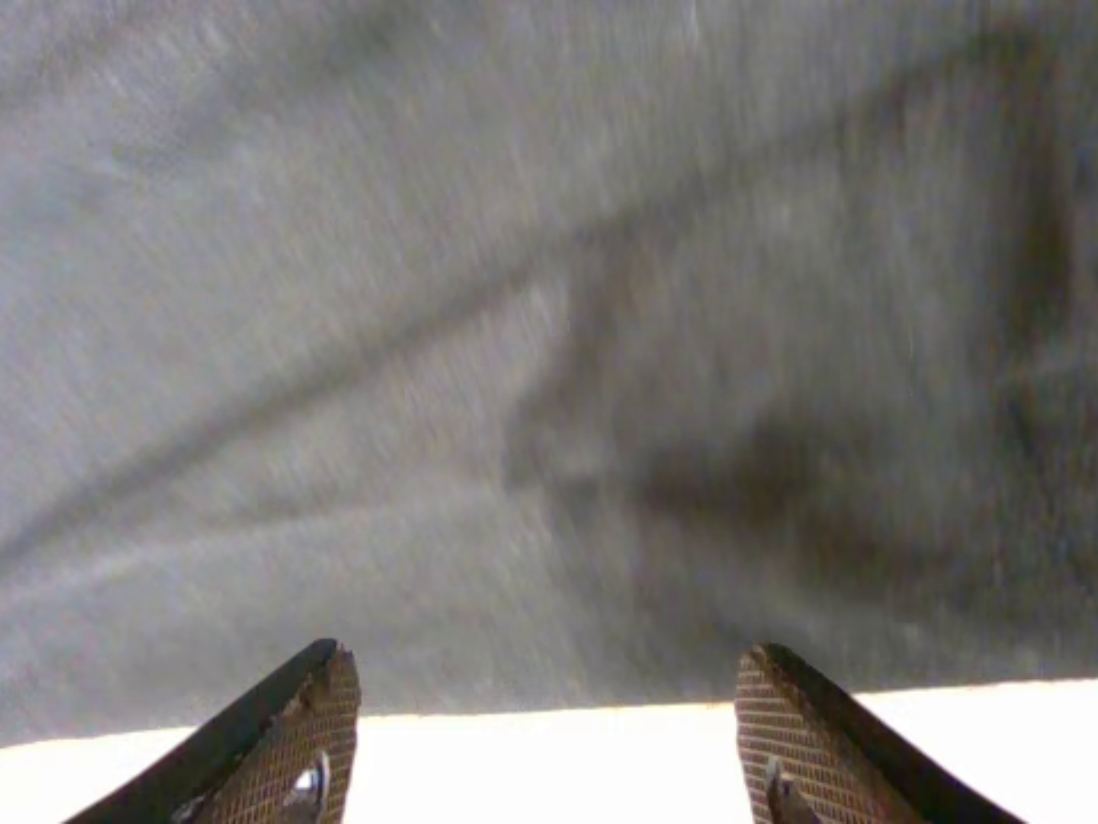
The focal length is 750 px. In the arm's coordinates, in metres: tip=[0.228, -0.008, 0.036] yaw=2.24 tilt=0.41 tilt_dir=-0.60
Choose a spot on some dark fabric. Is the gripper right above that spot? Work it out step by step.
Dark fabric: pixel (554, 344)
Going straight down, the gripper lands at: (647, 478)
Gap right in the image ≈ -0.018 m
Gap up in the image ≈ 0.023 m
Image right, in the arm's axes = (cos(yaw), sin(yaw)) = (cos(2.24), sin(2.24)) = (-0.620, 0.784)
Image up, in the arm's axes = (-sin(yaw), cos(yaw)) = (-0.784, -0.620)
Move = gap right * image right + gap up * image up = -0.018 * (-0.620, 0.784) + 0.023 * (-0.784, -0.620) = (-0.007, -0.028) m
Goal = tip + move = (0.228, -0.008) + (-0.007, -0.028) = (0.221, -0.036) m
Length of the move = sqrt((-0.007)^2 + (-0.028)^2) = 0.029 m
Lined up (within 0.02 m)? 0.029 >= 0.02, so no
